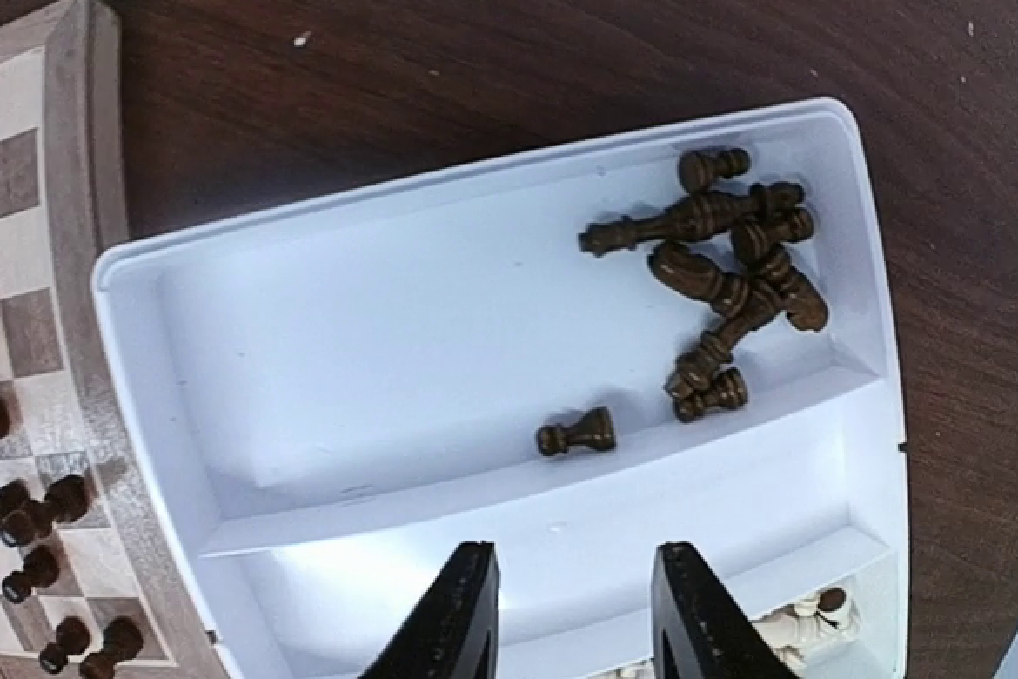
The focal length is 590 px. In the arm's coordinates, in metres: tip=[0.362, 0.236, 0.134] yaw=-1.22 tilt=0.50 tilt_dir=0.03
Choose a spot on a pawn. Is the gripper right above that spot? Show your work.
Pawn: at (594, 434)
Going straight down, the gripper lands at: (519, 426)
Error right in the picture ≈ 0.026 m
Error up in the picture ≈ -0.002 m
Picture right, in the arm's axes = (cos(yaw), sin(yaw)) = (cos(-1.22), sin(-1.22)) = (0.344, -0.939)
Picture up, in the arm's axes = (-sin(yaw), cos(yaw)) = (0.939, 0.344)
Move = error right * picture right + error up * picture up = 0.026 * (0.344, -0.939) + (-0.002) * (0.939, 0.344) = (0.007, -0.025) m
Target = tip + move = (0.362, 0.236) + (0.007, -0.025) = (0.369, 0.211) m
Distance to move = sqrt(0.007^2 + (-0.025)^2) = 0.026 m
Lined up (within 0.02 m)? 0.026 >= 0.02, so no
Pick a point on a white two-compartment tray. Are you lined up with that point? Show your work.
White two-compartment tray: at (341, 366)
Going straight down, the gripper lands at: (519, 426)
Error right in the picture ≈ -0.063 m
Error up in the picture ≈ 0.023 m
Picture right, in the arm's axes = (cos(yaw), sin(yaw)) = (cos(-1.22), sin(-1.22)) = (0.344, -0.939)
Picture up, in the arm's axes = (-sin(yaw), cos(yaw)) = (0.939, 0.344)
Move = error right * picture right + error up * picture up = -0.063 * (0.344, -0.939) + 0.023 * (0.939, 0.344) = (0.000, 0.067) m
Target = tip + move = (0.362, 0.236) + (0.000, 0.067) = (0.362, 0.303) m
Distance to move = sqrt(0.000^2 + 0.067^2) = 0.067 m
Lined up (within 0.02 m)? 0.067 >= 0.02, so no
